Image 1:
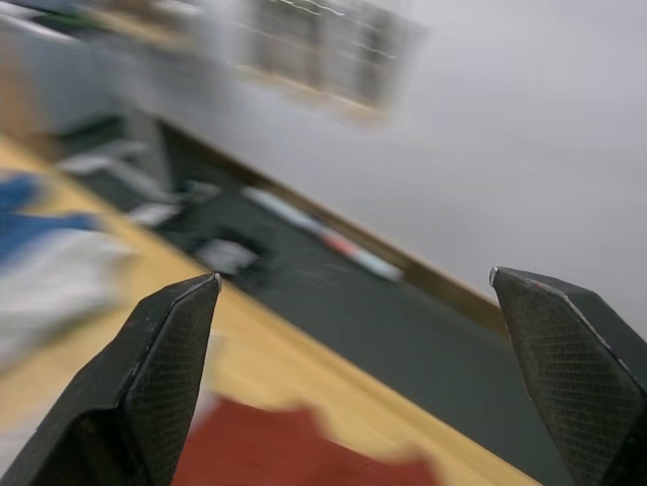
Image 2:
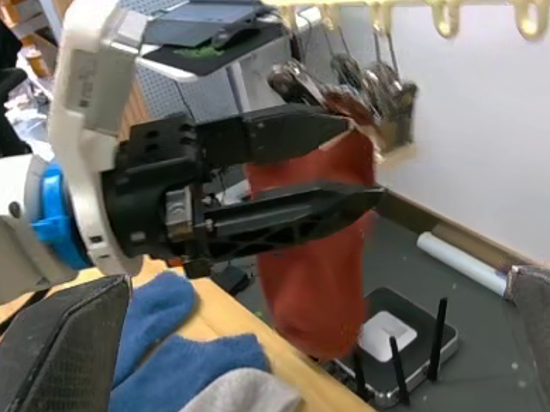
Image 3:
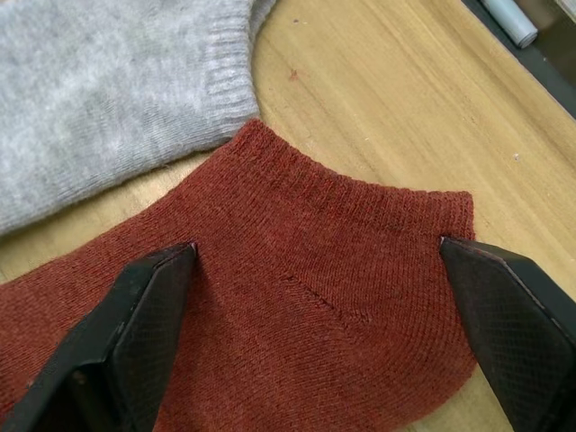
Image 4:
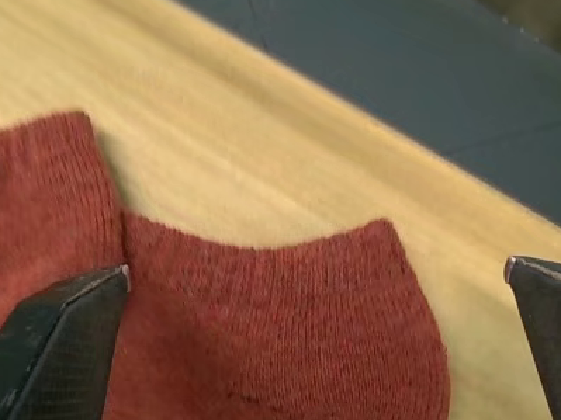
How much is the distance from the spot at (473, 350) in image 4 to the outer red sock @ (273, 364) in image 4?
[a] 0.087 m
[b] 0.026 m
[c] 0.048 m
c
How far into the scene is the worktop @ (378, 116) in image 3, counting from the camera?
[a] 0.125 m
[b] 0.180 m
a
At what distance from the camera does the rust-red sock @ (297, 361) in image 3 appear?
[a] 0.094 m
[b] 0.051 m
a
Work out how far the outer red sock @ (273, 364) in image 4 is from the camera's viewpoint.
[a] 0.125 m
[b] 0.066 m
a
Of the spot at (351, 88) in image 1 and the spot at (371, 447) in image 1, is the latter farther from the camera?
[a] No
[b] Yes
a
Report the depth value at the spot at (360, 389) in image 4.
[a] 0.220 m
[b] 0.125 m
b
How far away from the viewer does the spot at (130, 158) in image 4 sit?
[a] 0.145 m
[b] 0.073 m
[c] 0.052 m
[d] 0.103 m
a
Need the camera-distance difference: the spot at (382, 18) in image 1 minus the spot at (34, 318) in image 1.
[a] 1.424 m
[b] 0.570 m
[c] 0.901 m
b
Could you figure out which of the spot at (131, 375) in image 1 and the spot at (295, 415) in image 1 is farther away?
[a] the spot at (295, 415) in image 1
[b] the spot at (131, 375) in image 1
a
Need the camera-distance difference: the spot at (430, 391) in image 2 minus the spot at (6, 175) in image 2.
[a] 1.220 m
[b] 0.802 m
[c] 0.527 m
b
